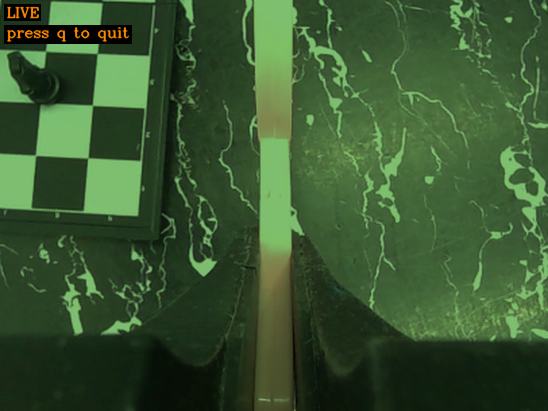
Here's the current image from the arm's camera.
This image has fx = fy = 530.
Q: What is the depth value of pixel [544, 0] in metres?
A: 0.36 m.
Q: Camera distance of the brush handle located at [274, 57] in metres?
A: 0.13 m.
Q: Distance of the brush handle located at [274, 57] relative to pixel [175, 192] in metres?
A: 0.25 m.
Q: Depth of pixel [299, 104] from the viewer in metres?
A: 0.36 m.
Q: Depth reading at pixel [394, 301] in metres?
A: 0.35 m.
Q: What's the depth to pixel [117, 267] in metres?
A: 0.37 m.
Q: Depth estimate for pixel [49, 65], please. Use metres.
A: 0.35 m.
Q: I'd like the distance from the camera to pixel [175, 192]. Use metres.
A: 0.37 m.
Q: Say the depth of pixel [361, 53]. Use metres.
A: 0.36 m.
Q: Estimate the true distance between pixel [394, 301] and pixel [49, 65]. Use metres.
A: 0.28 m.
